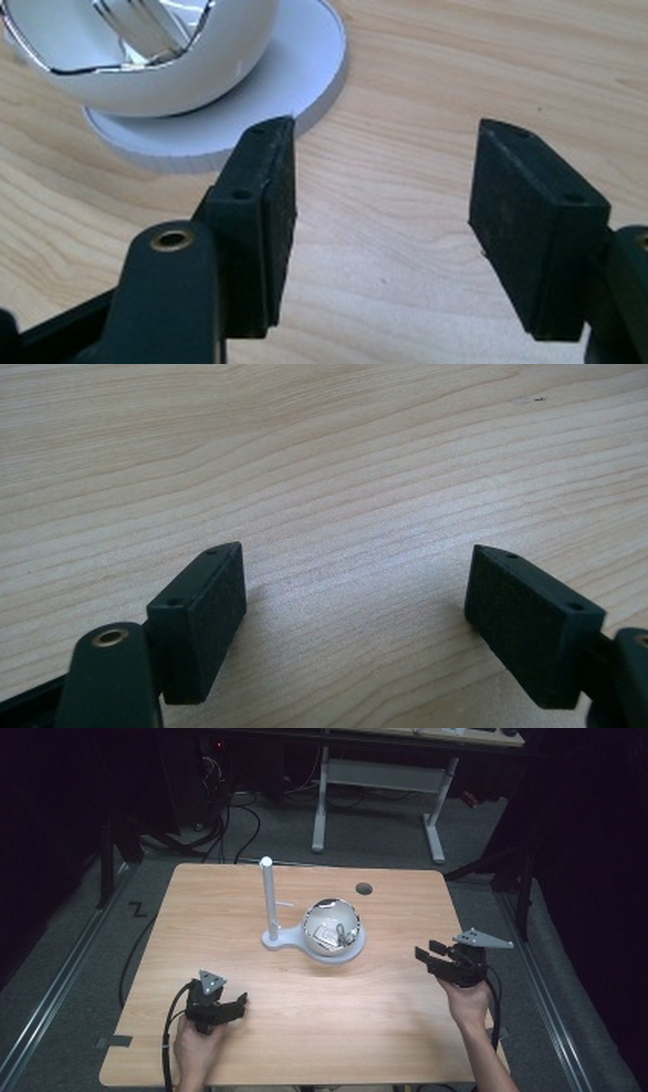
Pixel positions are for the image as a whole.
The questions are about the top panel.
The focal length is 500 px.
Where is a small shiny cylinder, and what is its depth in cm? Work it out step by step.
Position in the image: (135, 14)
Edge pixels: (117, 35), (156, 0)
Apparent size = sqrt((156 - 117)^2 + (35 - 0)^2) = 52 px
True size ≈ 2.1 cm
Depth = focal length * true size / apparent size = 500 * 2.1 / 52 = 20.2 cm
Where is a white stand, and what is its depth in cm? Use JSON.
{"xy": [303, 62], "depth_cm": 30.1}
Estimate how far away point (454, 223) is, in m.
0.236
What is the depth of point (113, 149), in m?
0.281
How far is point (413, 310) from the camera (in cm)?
21.1
